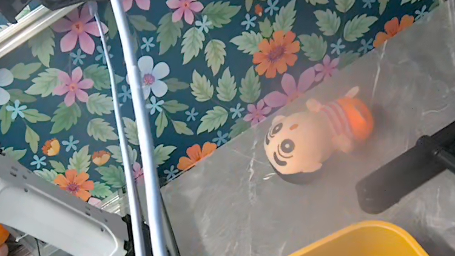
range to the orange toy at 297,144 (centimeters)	63
